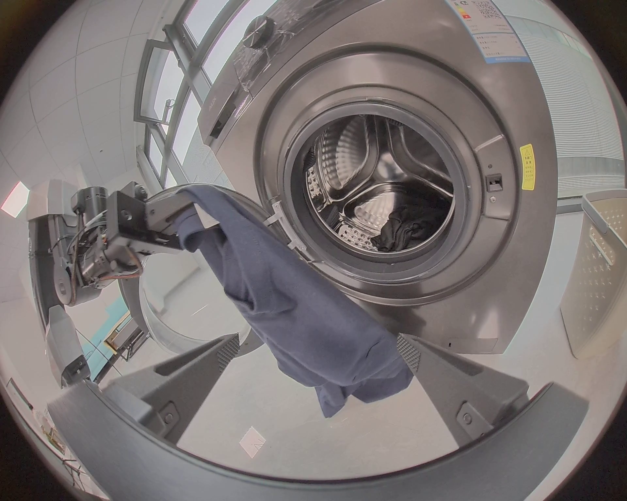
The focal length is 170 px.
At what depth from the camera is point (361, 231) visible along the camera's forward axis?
591 mm

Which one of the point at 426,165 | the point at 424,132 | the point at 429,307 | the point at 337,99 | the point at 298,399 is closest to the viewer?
the point at 424,132

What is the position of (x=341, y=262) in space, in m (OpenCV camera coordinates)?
(0.062, 0.028, 0.377)

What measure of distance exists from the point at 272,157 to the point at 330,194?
35.8 cm

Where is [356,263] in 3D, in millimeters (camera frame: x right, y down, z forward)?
(97, 32, 381)

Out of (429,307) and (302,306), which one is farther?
(429,307)

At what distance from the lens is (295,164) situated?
285mm

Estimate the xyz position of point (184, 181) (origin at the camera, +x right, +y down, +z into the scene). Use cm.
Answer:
(-199.5, -104.7, 211.2)

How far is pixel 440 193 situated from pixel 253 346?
2.239 feet

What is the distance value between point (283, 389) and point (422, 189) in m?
0.81

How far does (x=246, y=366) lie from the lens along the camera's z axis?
0.66 meters

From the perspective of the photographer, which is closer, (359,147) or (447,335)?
(447,335)

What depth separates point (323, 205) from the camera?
2.046 ft

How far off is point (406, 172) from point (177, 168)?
9.997ft

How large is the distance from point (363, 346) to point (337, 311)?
0.06 metres

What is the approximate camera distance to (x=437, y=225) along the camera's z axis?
358 millimetres

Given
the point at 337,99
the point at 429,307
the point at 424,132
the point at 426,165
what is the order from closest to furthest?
the point at 424,132, the point at 337,99, the point at 429,307, the point at 426,165

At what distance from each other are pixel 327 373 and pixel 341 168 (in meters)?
0.56

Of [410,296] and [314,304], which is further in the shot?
[410,296]

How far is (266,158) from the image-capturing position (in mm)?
303

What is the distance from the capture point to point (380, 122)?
1.239ft

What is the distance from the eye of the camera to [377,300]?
37.5 cm

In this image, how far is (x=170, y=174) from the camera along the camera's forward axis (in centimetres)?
224.4
